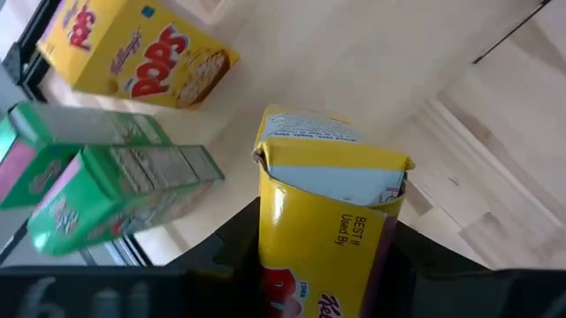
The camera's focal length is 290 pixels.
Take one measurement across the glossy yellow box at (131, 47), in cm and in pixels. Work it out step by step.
Physical size ≈ 13.2 cm
Edge pixels: (44, 32), (231, 65)
Size in pixels = √((231 - 44)² + (65 - 32)²) = 190 px
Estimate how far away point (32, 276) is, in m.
0.03
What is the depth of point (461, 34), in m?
0.21
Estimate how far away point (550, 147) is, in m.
0.31
